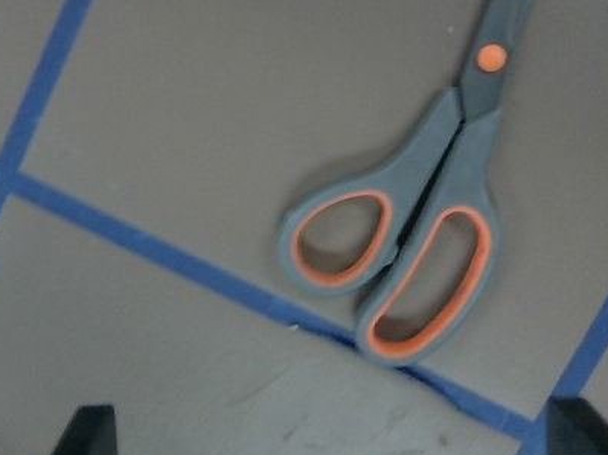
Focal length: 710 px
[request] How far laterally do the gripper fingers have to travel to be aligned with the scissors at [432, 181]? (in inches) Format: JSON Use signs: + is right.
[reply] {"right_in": 1.9}
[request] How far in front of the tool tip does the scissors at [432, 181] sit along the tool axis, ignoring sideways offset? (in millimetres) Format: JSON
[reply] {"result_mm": 119}
